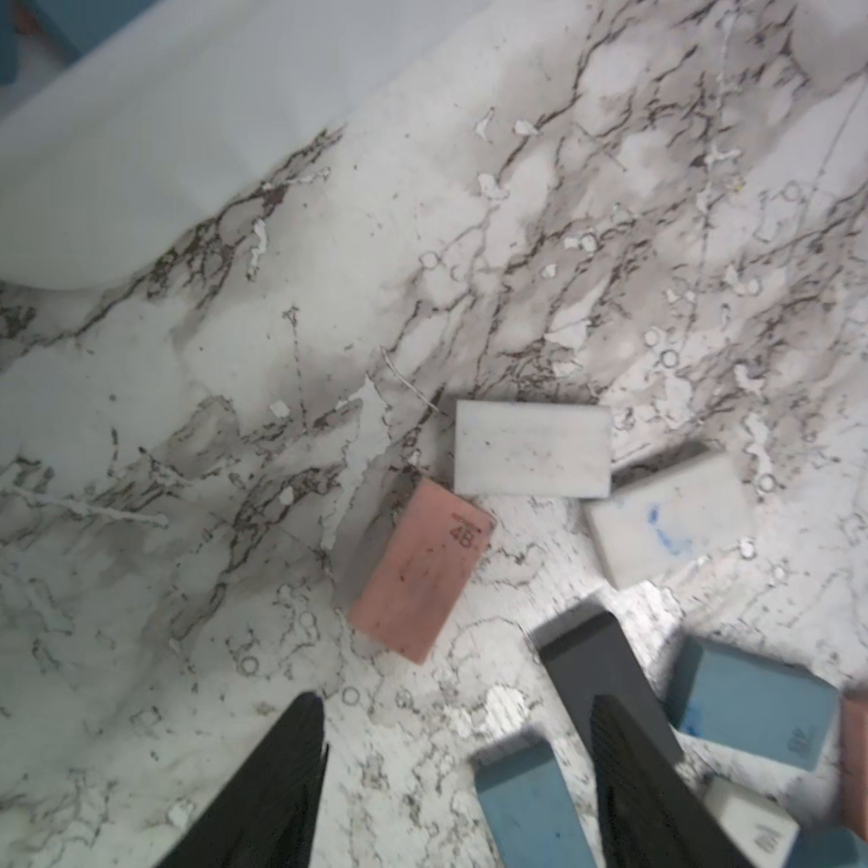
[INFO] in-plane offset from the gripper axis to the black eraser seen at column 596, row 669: 0.04 m right and 0.03 m down
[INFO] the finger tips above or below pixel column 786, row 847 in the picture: above
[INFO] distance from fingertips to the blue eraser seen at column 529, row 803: 0.06 m
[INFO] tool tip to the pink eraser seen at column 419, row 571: 0.04 m
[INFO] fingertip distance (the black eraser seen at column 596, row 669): 0.06 m
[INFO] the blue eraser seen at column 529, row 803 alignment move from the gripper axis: 0.02 m right and 0.06 m down
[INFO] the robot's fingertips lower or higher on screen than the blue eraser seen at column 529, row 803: higher
